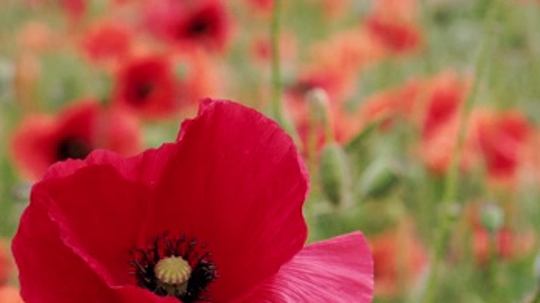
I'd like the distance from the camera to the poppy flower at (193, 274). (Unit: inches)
15.7
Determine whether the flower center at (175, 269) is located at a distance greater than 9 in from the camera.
Yes.
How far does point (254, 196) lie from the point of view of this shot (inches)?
15.2
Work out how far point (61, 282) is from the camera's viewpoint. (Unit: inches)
14.6
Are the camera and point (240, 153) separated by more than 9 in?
Yes.
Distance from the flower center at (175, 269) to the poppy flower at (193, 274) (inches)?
0.6
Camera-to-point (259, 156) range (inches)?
15.0
